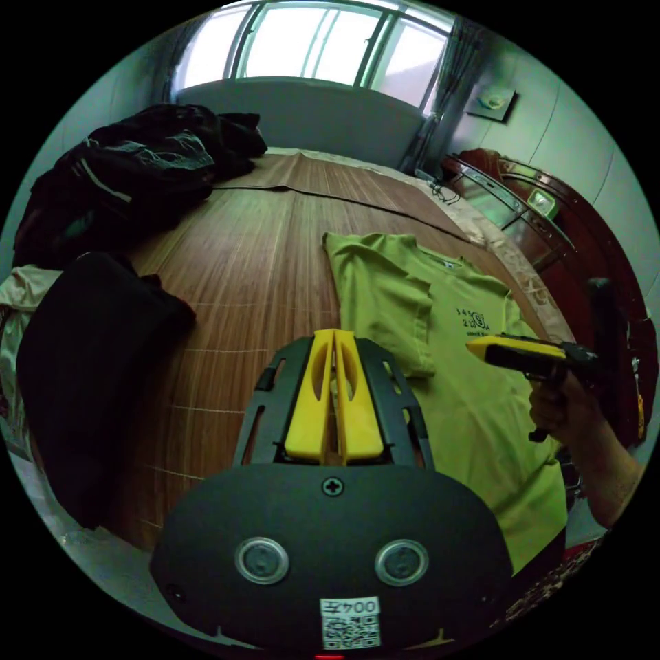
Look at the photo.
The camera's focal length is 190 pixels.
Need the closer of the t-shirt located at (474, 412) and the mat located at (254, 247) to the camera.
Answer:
The t-shirt.
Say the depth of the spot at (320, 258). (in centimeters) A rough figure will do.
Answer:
Approx. 40 cm.
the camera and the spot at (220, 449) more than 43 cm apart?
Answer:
No.
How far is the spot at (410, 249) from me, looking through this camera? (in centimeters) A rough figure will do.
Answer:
Approx. 51 cm.
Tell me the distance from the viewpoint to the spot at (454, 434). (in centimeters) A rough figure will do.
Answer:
Approx. 26 cm.
